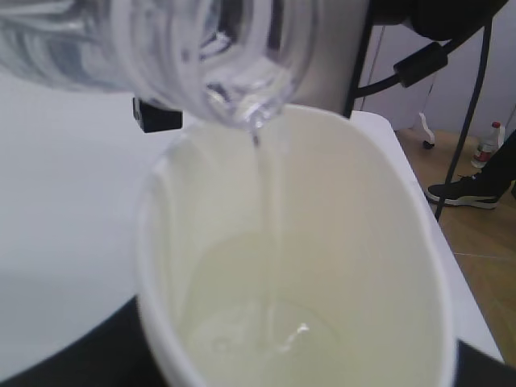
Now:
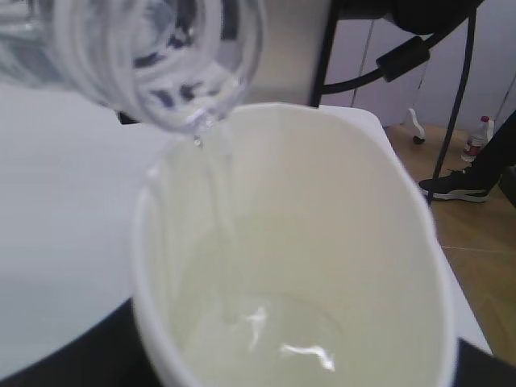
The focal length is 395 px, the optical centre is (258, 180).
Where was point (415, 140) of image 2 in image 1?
[425, 145]
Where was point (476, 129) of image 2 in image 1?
[487, 135]
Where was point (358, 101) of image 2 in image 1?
[367, 105]
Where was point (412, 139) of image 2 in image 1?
[421, 144]
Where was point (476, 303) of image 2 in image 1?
[484, 311]
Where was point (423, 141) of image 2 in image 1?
[433, 146]
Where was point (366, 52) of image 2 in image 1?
[375, 59]
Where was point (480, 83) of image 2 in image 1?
[491, 89]
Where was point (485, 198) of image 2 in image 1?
[495, 205]
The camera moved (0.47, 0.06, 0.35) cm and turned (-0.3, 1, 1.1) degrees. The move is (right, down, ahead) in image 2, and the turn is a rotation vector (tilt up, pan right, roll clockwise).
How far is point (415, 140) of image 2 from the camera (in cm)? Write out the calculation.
In image 1: (425, 145)
Lens distortion: small
Corrected for the turn = (425, 145) rotated by (0.3, -1, -1.1) degrees = (416, 140)
Shift in x = 416 − 415 = 1 px, too small to triangulate
Depth ≈ 222.6 cm
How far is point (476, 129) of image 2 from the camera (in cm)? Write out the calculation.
In image 1: (487, 135)
Lens distortion: small
Corrected for the turn = (487, 135) rotated by (0.3, -1, -1.1) degrees = (477, 129)
Shift in x = 477 − 476 = 1 px, too small to triangulate
Depth ≈ 236.2 cm
